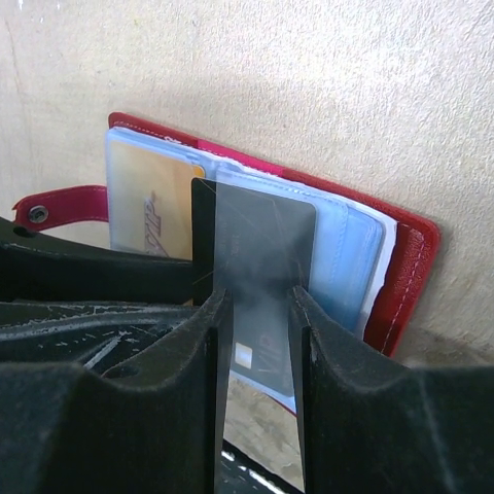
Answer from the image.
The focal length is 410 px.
Would pulling the red card holder at (418, 234) to the left bring it closer to the centre of the photo?
yes

Which way should the wrist camera pan, left or right, to bring the red card holder at (418, 234) to the middle of the image?
right

